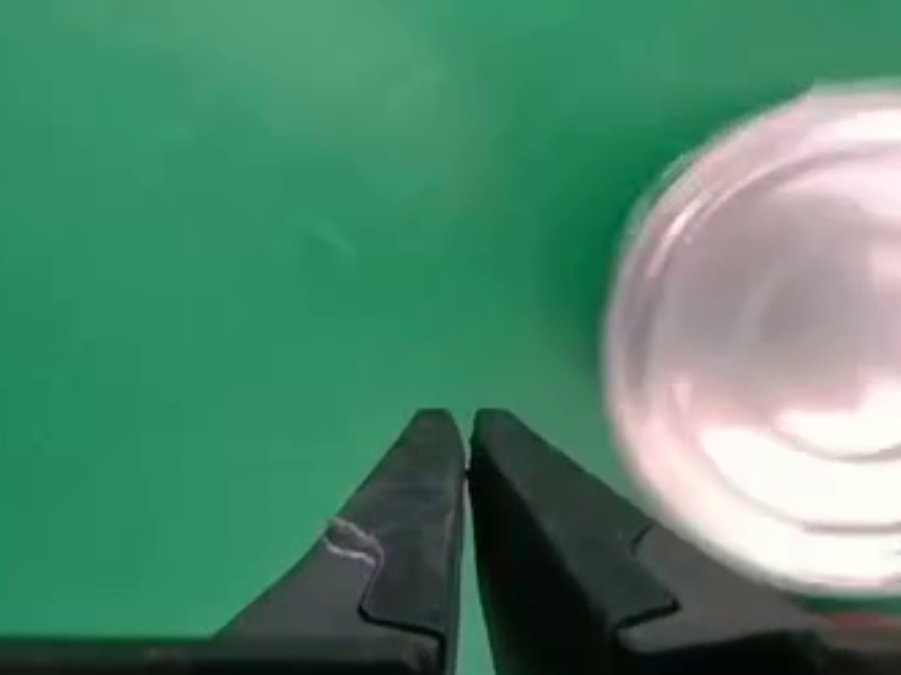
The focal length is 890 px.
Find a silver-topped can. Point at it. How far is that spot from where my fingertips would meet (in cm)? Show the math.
Where the fingertips would meet: at (481, 455), depth ~ 10.9 cm
Silver-topped can: at (880, 352), depth ~ 16.4 cm
Forward = object depth - fingertip depth = 16.4 - 10.9 = 5.5 cm
Right of the fingertips ~ 7.9 cm
Down from the fingertips ~ -1.0 cm
Total distance = sqrt(forward**2 + right**2 + down**2) = sqrt(5.5**2 + 7.9**2 + (-1.0)**2) = 9.7 cm
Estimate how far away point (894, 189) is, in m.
0.163
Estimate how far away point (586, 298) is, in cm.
18.4
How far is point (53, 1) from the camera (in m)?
0.189
